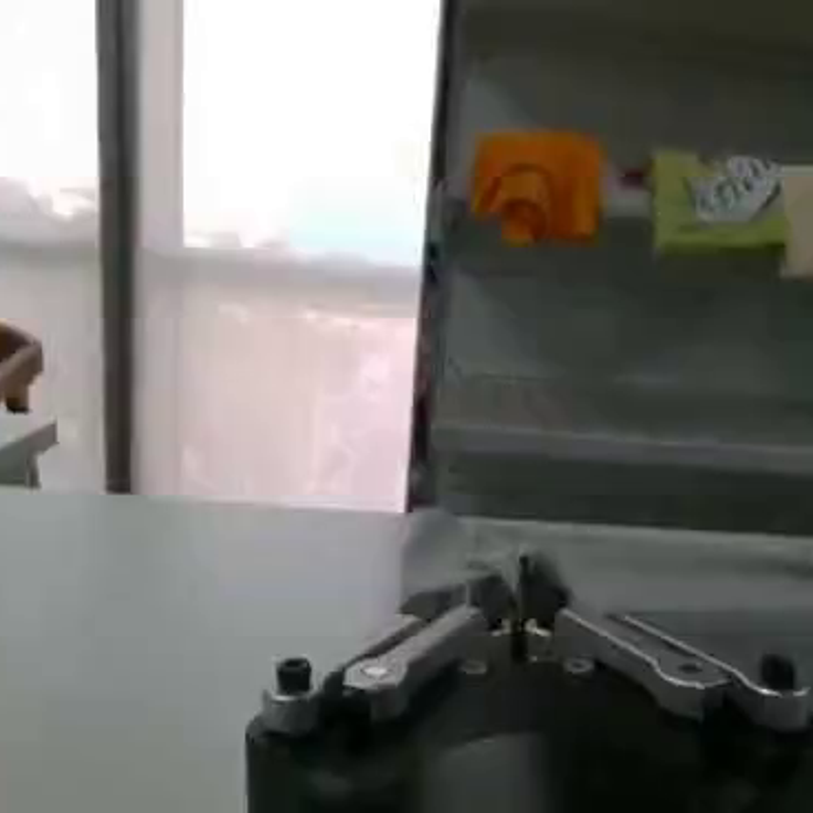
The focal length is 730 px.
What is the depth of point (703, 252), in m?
1.041
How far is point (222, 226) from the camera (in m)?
1.603
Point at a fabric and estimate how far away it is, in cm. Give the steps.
Pixel: (537, 173)
Edges: (473, 188), (599, 188)
Span in the image = 599 - 473 = 126 px
True span ≈ 17.7 cm
Depth = focal length × true span / span in the image = 730 × 17.7 / 126 = 102.5 cm
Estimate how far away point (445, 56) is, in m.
1.357
